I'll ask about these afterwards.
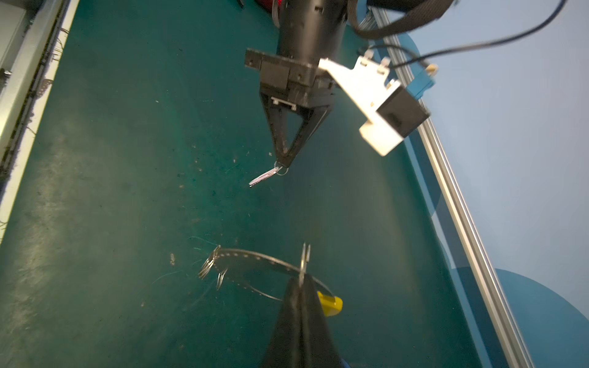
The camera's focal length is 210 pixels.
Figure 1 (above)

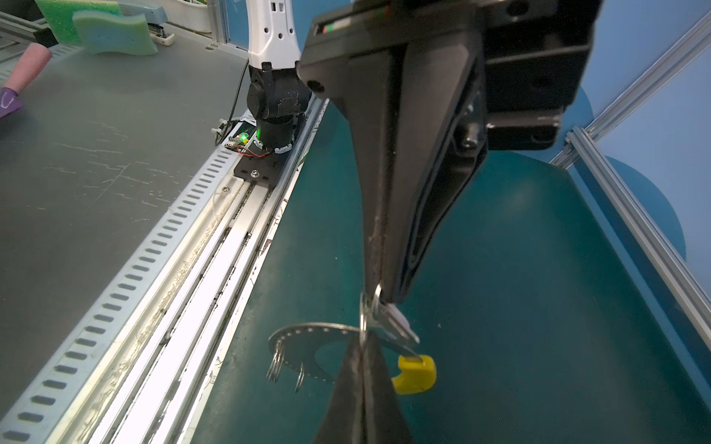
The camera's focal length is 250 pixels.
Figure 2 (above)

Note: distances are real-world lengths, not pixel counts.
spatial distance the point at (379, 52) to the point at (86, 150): 49 centimetres
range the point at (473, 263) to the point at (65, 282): 54 centimetres
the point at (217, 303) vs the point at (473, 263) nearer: the point at (217, 303)
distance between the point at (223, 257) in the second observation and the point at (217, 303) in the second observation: 6 centimetres
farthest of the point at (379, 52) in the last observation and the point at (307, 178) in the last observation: the point at (307, 178) in the last observation
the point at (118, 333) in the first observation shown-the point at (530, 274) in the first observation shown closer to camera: the point at (118, 333) in the first observation shown
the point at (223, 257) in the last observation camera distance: 33 centimetres
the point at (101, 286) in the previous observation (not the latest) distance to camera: 19 centimetres
